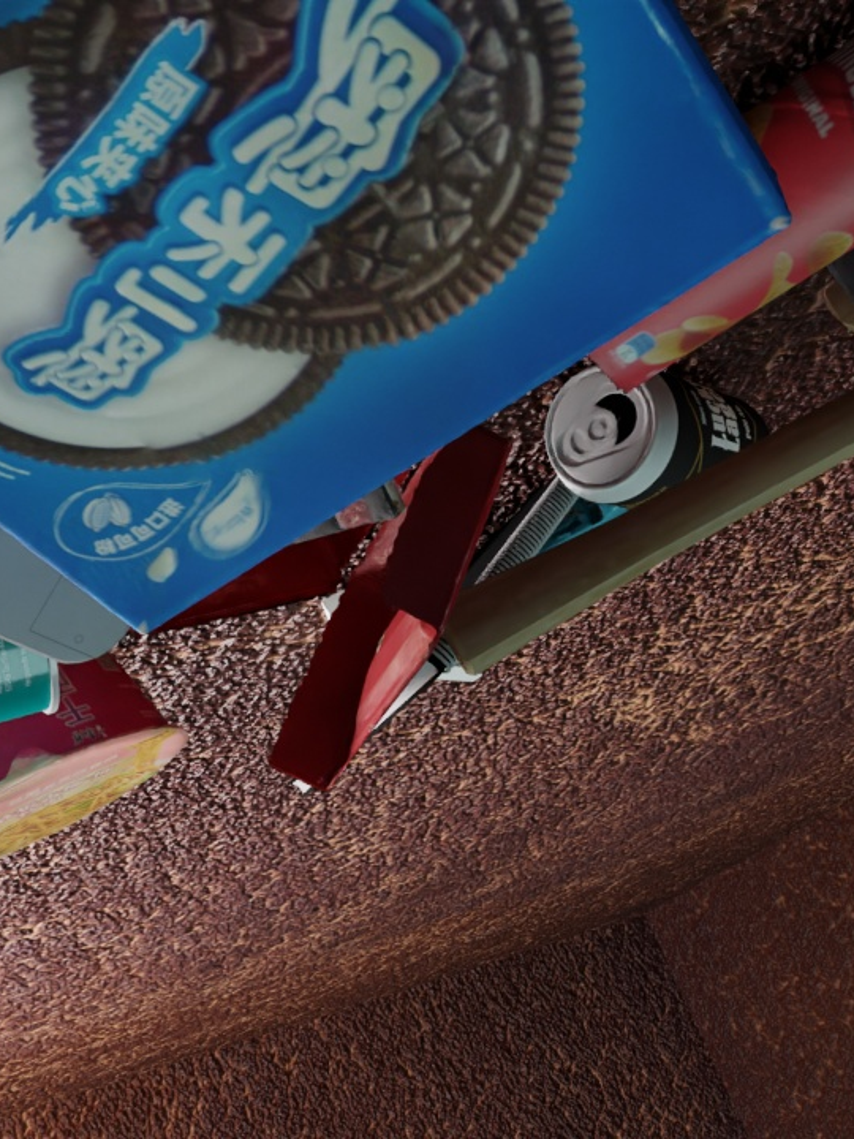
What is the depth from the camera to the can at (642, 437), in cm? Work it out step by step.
Opposite edges: (543, 428), (768, 428)
Physical span across the line of sight ≈ 11.6 cm
Span in pixels = 768 - 543 = 225 px
Focal length ≈ 1450 px
Depth = focal length × physical span / span in pixels = 1450 × 11.6 / 225 = 74.8 cm
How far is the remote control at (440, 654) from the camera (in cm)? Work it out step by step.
Opposite edges: (321, 598), (478, 678)
Physical span across the line of sight ≈ 10.9 cm
Span in pixels = √((478 - 321)² + (678 - 598)²) = 176 px
Depth = focal length × physical span / span in pixels = 1450 × 10.9 / 176 = 89.8 cm
